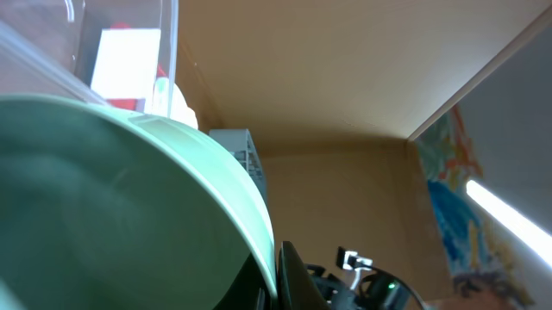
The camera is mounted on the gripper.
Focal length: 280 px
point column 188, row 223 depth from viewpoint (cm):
12
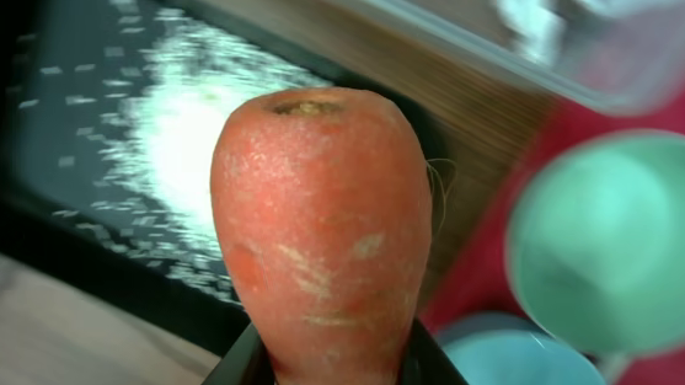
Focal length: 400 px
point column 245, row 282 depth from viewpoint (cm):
7
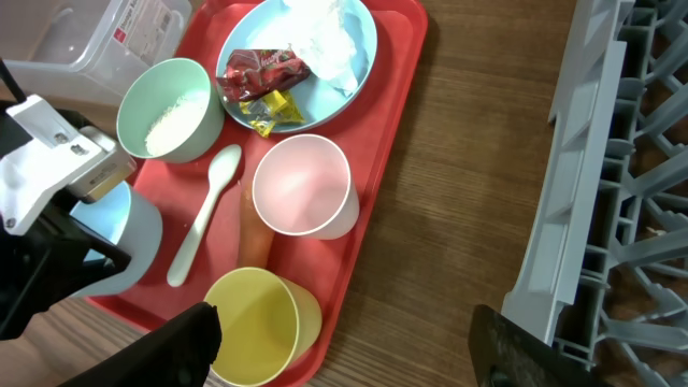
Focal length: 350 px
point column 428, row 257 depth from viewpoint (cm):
30
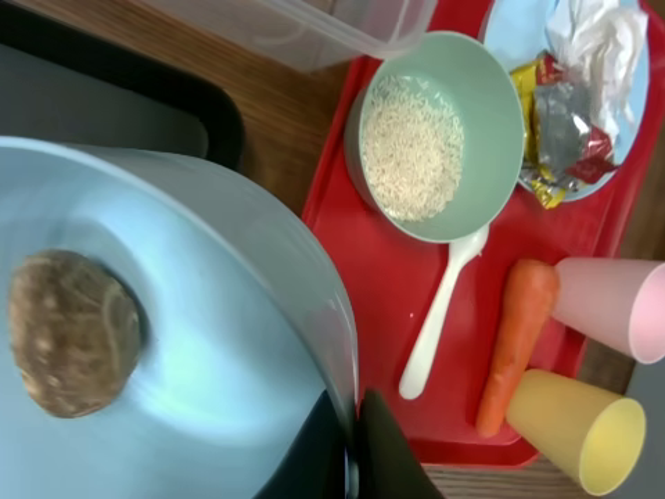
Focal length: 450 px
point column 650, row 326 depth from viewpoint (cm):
31
